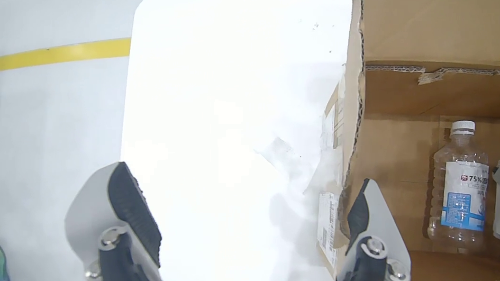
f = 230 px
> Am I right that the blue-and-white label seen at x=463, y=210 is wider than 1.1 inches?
yes
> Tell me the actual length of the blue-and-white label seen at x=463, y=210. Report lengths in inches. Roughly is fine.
4
